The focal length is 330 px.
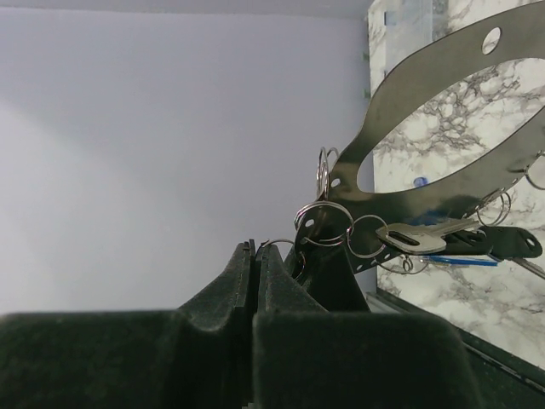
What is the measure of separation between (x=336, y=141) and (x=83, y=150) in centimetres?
63.6

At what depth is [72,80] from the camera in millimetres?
801

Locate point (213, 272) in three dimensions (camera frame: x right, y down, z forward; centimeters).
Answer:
(-15.6, 16.5, 84.3)

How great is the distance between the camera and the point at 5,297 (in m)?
0.77

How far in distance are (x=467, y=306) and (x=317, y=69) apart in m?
0.67

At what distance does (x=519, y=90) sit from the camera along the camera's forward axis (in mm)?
418

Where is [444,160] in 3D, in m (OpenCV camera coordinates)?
(0.290, -0.079, 0.567)

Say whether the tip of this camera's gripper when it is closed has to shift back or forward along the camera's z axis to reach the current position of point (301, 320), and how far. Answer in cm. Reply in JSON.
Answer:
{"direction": "back", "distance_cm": 11.7}

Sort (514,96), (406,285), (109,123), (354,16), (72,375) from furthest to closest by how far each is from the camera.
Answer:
(354,16), (109,123), (406,285), (514,96), (72,375)

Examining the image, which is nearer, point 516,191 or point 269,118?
point 516,191

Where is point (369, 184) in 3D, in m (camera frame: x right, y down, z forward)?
(0.248, -0.059, 0.882)

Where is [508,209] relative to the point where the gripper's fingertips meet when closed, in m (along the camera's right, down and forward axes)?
(0.310, -0.017, 0.280)

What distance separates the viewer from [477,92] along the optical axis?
48.7cm

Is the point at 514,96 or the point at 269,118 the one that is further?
the point at 269,118

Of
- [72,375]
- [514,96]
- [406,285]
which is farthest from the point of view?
[406,285]

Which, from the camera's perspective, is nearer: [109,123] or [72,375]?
[72,375]

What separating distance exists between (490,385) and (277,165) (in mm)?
618

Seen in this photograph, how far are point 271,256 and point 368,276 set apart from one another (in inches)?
32.89

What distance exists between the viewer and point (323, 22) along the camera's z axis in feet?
2.93

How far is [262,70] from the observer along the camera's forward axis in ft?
2.85

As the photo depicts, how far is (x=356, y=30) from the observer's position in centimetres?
90.6

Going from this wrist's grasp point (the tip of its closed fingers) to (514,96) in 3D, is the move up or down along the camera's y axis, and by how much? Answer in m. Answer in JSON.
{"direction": "up", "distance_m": 0.161}

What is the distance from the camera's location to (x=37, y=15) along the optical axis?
0.79m

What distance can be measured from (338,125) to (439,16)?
37.8cm

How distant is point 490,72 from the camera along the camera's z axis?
0.46 metres

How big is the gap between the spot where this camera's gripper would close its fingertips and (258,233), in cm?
71.3

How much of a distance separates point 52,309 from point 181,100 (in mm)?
594
